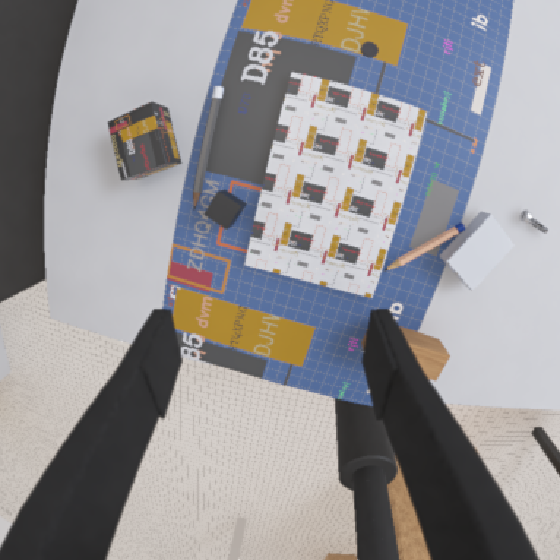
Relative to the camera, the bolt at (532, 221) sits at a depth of 0.308 meters.
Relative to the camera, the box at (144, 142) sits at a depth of 0.299 meters.
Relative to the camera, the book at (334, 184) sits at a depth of 0.326 meters.
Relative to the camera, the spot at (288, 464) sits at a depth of 1.533 meters.
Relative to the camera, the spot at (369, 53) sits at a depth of 0.286 meters.
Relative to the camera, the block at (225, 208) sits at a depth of 0.326 meters.
